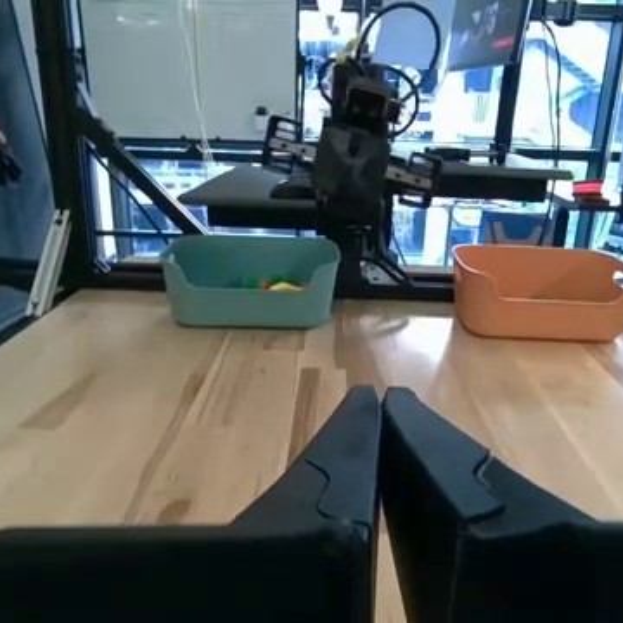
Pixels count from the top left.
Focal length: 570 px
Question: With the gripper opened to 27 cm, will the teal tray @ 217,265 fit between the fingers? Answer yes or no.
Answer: Yes.

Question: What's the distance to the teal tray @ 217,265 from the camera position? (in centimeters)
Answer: 72.7

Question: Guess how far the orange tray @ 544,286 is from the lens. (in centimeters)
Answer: 74.0

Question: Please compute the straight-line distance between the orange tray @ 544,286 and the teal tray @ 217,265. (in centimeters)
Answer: 42.7

